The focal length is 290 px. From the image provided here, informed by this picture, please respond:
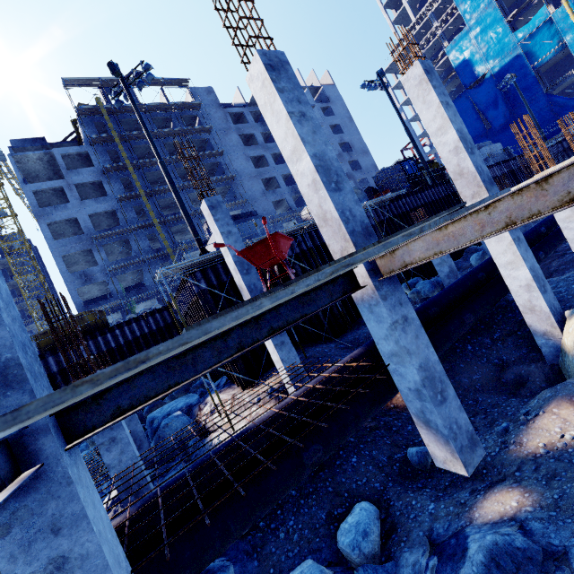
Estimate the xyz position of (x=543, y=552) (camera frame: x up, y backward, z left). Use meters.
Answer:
(-3.15, -3.40, -3.05)

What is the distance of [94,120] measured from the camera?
36.4 m

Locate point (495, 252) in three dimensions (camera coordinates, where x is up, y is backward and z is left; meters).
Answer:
(0.92, -7.66, -5.57)

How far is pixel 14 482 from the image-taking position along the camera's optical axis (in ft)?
7.22

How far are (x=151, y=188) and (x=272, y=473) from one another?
37853mm

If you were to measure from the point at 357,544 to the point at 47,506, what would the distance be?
178 inches

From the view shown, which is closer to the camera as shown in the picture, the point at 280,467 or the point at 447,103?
the point at 280,467

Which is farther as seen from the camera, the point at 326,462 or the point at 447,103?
the point at 447,103

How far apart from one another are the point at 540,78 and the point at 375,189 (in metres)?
41.1

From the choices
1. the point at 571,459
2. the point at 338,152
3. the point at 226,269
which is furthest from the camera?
the point at 338,152

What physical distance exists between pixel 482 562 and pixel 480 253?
1837cm

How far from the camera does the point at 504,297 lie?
442 inches

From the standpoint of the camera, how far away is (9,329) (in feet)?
8.89

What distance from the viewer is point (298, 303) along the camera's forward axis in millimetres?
4387

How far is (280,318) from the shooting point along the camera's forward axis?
4.19 meters

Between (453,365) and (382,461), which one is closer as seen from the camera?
(382,461)

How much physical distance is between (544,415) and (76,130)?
4932 centimetres

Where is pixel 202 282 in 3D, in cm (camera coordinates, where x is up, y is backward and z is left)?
(18, -1308, 386)

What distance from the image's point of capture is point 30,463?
250cm

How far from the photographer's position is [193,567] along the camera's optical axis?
441cm

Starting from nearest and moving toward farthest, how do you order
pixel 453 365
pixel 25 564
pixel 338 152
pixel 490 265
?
1. pixel 25 564
2. pixel 453 365
3. pixel 490 265
4. pixel 338 152

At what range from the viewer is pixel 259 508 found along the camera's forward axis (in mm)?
5020

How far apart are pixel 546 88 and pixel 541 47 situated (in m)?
5.53
